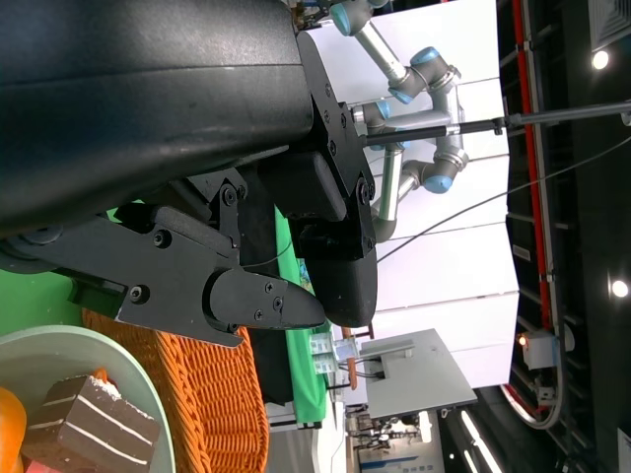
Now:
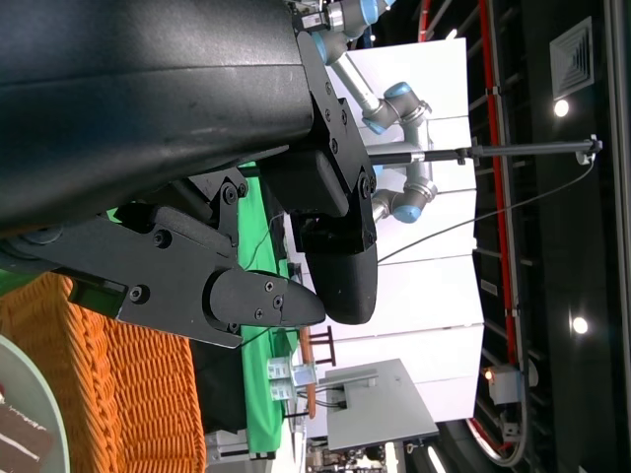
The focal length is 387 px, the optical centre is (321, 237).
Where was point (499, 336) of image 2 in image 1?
[534, 302]
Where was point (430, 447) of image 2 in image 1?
[463, 412]
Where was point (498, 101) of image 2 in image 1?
[529, 57]
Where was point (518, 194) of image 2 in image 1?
[552, 157]
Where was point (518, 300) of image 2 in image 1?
[552, 265]
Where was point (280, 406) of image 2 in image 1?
[323, 379]
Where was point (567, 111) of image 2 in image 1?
[607, 63]
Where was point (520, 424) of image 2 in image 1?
[555, 388]
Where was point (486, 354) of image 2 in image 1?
[521, 321]
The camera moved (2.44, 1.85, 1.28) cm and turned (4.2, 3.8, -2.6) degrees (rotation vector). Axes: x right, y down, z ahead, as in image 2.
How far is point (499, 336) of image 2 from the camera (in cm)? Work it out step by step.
In image 1: (534, 302)
Lens distortion: small
With the camera's turn undone = (534, 302) rotated by (-4.2, -3.8, 2.6) degrees = (501, 338)
Parallax in x = 501 − 499 = 2 px, too small to triangulate
Estimated depth ≈ 548.8 cm
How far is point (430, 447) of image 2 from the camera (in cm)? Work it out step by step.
In image 1: (463, 412)
Lens distortion: small
With the camera's turn undone = (463, 412) rotated by (-4.2, -3.8, 2.6) degrees = (430, 449)
Parallax in y = 449 − 447 = 2 px, too small to triangulate
Estimated depth ≈ 543.1 cm
